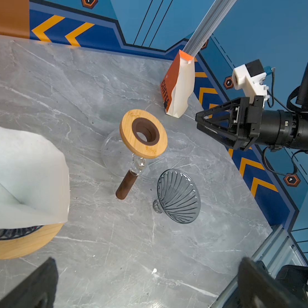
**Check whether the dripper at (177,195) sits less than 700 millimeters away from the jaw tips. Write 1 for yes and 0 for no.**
1

